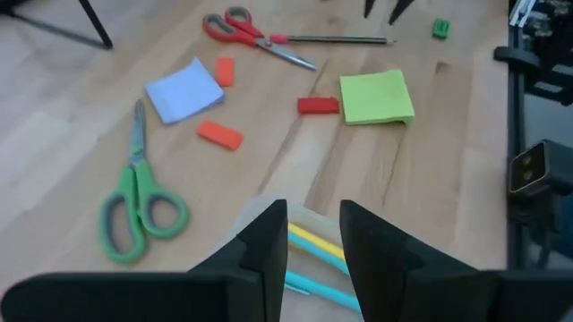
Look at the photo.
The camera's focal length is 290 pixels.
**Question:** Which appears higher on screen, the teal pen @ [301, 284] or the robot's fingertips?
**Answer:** In the image, the robot's fingertips appear higher than the teal pen @ [301, 284].

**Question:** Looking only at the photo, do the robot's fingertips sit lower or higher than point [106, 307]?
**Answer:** The robot's fingertips are higher in the photo.

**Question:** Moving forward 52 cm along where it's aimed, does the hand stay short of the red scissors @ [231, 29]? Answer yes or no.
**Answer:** No.

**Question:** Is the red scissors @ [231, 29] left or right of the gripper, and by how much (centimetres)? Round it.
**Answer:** Roughly 9 cm left for the red scissors @ [231, 29].

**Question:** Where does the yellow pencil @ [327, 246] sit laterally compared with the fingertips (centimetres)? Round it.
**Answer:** Around 2 cm right.

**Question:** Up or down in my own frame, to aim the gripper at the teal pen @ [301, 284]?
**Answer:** For pointing at the teal pen @ [301, 284], the required vertical shift in the gripper's frame is down.

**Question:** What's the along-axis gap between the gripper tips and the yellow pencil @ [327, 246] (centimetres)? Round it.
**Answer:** About 11 cm.

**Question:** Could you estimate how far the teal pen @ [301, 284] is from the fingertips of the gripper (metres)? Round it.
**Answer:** Something like 0.14 m.

